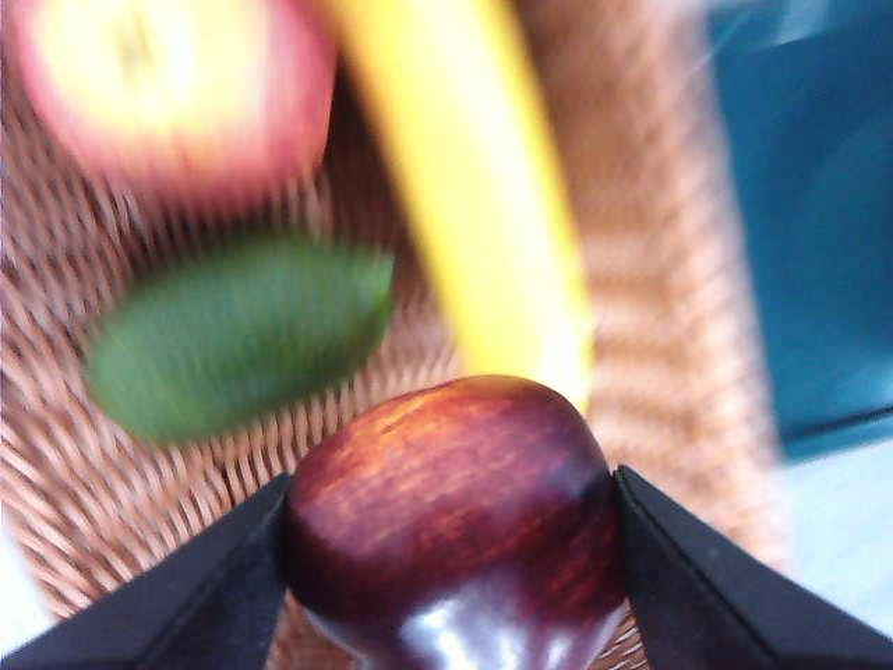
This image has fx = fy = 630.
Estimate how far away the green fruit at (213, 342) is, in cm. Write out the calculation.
Real size ≈ 8.4 cm
Edge pixels: (89, 389), (389, 278)
Size in pixels = √((389 − 89)² + (389 − 278)²) = 320 px
Distance from the camera = focal length × real size / size in pixels = 630 × 8.4 / 320 = 16.5 cm
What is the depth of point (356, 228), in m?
0.20
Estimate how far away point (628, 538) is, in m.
0.11
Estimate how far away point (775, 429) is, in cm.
23.7
